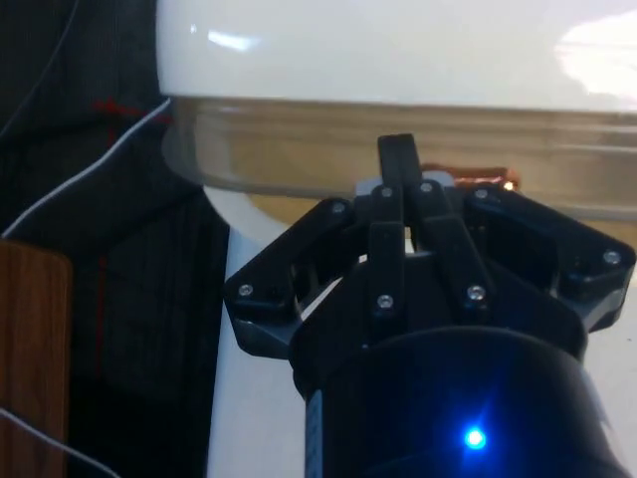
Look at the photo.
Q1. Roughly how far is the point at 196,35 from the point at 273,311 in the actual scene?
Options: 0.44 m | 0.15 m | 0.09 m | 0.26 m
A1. 0.15 m

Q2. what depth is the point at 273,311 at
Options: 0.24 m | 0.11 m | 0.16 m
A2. 0.16 m

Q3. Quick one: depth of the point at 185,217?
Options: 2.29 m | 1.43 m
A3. 1.43 m

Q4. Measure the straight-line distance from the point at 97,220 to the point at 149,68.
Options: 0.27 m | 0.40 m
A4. 0.40 m

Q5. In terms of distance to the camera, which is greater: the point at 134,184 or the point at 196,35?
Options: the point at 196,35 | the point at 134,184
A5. the point at 134,184

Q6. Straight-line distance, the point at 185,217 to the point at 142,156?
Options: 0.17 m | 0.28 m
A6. 0.17 m

